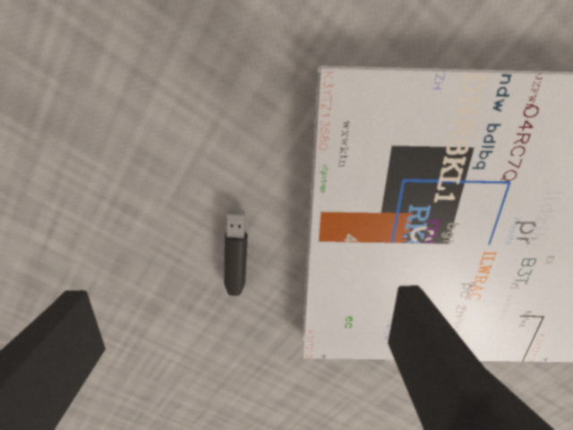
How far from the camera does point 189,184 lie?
0.145m

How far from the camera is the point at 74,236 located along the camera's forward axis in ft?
0.512

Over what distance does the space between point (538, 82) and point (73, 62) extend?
0.182 m

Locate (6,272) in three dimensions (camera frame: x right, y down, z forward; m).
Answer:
(-0.152, 0.031, 0.165)

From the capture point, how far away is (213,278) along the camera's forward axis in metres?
0.166

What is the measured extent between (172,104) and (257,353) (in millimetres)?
150

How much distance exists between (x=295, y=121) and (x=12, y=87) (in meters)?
0.120

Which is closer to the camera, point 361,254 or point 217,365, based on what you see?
point 361,254

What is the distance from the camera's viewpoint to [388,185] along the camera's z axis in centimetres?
13.0

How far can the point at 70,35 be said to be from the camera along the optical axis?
0.120 metres

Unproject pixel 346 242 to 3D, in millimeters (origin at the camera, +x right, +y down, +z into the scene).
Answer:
(28, 13, 141)

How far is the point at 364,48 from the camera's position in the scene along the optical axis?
0.122 metres

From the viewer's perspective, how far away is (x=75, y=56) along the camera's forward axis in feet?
0.403

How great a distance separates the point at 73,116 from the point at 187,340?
13.5cm

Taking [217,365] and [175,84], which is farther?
[217,365]

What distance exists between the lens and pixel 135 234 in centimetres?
15.5

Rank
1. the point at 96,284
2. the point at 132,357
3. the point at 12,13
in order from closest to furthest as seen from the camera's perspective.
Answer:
the point at 12,13 → the point at 96,284 → the point at 132,357
